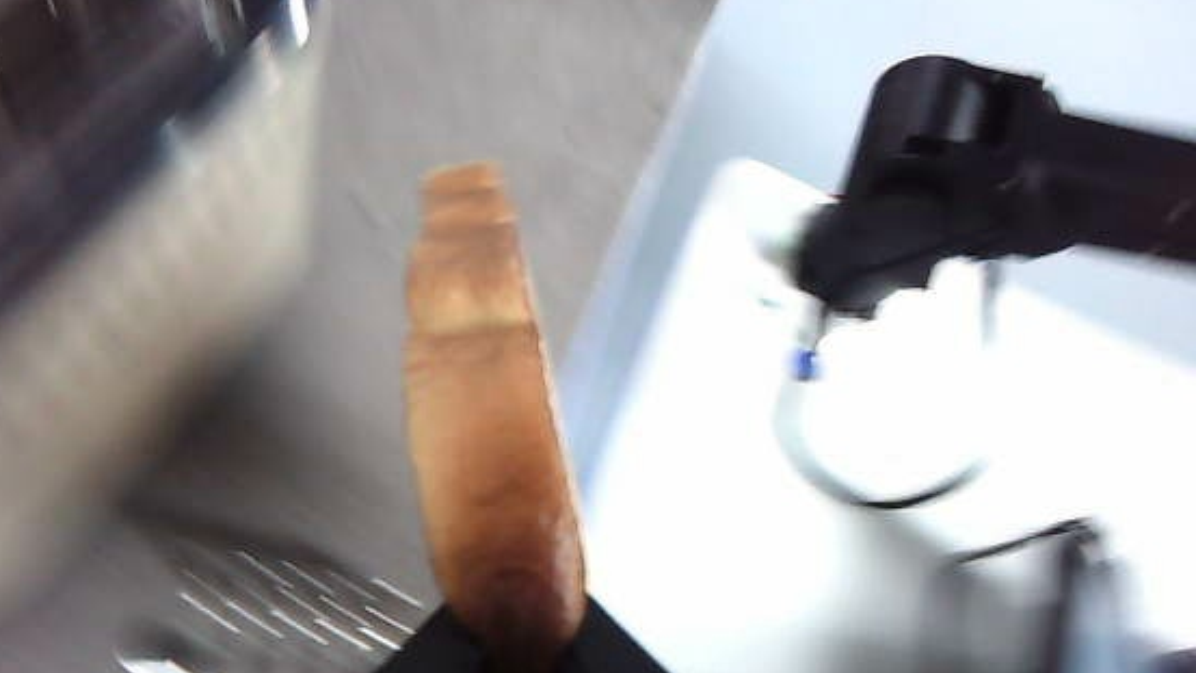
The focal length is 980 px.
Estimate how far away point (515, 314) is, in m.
0.115
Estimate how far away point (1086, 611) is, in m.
0.489
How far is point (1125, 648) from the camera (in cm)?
48.8
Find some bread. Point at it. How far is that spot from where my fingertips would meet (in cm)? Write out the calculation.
Where the fingertips would meet: at (519, 602), depth ≈ 13.3 cm
Bread: at (496, 494), depth ≈ 10.4 cm
Forward = object depth − fingertip depth = 10.4 − 13.3 = -2.9 cm
Right of the fingertips ≈ -0.2 cm
Down from the fingertips ≈ -1.7 cm
Total distance = √(forward² + right² + down²) = √((-2.9)² + (-0.2)² + (-1.7)²) = 3.4 cm
